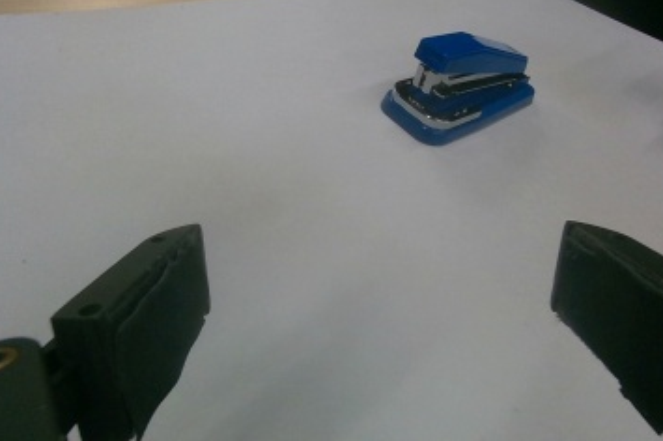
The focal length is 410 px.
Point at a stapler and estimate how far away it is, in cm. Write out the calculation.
Location: (467, 88)
Endpoints: (387, 114), (517, 52)
Span in the image = sqrt((517 - 387)^2 + (114 - 52)^2) = 144 px
Real span: about 10.7 cm
Distance from the camera = focal length * real span / span in the image = 410 * 10.7 / 144 = 30.5 cm
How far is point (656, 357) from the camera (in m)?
0.067
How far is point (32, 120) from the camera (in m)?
0.222
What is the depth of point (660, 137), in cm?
33.6
